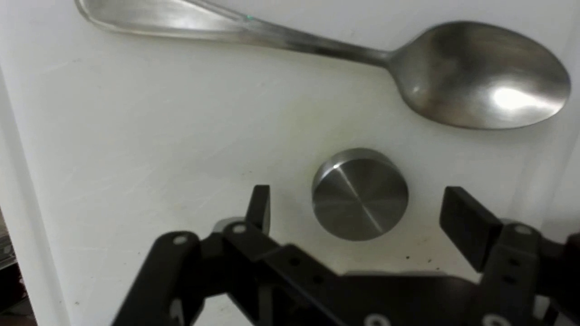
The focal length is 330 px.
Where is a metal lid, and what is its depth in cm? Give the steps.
Location: (359, 184)
Edges: (318, 220), (398, 170)
Size in pixels = sqrt((398 - 318)^2 + (220 - 170)^2) = 94 px
Physical size ≈ 4.3 cm
Depth = focal length * physical size / size in pixels = 330 * 4.3 / 94 = 15.1 cm
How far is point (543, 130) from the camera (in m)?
0.16
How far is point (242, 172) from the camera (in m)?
0.16
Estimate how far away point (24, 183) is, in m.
0.17
